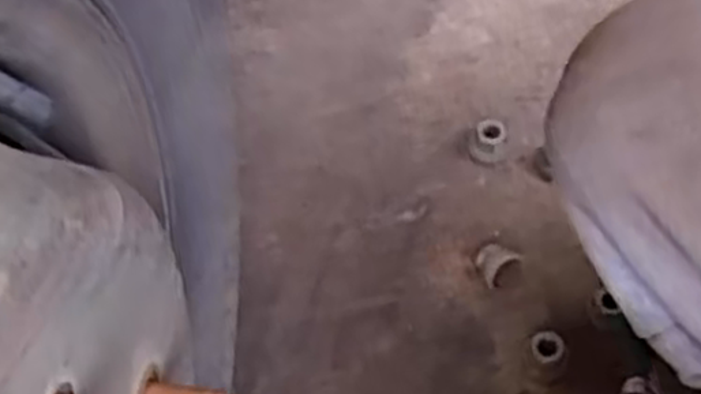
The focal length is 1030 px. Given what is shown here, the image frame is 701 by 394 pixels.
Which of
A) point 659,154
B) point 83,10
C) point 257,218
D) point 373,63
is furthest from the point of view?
point 373,63

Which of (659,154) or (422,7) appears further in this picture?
(422,7)

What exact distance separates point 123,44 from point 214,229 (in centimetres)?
14.0

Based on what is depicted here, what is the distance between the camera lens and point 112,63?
36.1 centimetres

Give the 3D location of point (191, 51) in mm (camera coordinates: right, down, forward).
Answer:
(-63, -58, 410)

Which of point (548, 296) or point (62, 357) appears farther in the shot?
point (548, 296)

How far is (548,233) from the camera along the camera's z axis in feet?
2.508

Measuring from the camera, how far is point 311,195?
2.619ft

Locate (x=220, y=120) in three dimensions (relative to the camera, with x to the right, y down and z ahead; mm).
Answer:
(-57, -33, 452)

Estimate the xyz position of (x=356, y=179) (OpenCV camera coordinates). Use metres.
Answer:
(0.005, -0.014, 0.804)

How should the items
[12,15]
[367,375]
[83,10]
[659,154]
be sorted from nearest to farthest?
[12,15] → [83,10] → [659,154] → [367,375]

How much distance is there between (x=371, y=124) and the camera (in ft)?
2.738

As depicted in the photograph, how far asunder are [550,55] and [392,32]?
0.136 meters

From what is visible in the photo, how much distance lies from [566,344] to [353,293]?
0.154 metres

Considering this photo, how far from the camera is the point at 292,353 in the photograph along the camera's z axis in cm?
72.8

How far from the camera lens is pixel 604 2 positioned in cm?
88.7

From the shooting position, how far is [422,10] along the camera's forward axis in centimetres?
90.2

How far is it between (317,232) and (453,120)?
0.150 m

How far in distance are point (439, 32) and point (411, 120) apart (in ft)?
0.324

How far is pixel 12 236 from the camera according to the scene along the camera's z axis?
0.235 m

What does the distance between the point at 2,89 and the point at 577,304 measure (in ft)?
1.673

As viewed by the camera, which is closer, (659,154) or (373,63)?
(659,154)

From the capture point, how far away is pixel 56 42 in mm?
326
